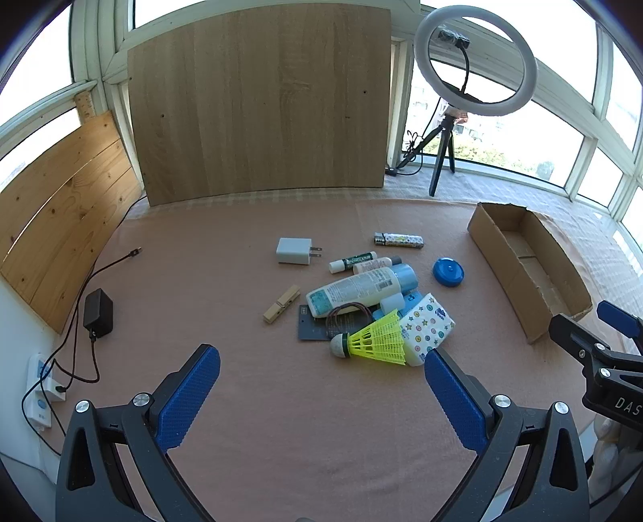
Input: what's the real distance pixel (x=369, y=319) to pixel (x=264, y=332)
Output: about 5.0 in
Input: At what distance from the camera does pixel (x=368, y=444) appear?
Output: about 8.0 in
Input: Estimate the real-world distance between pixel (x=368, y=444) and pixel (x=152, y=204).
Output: about 24.8 in
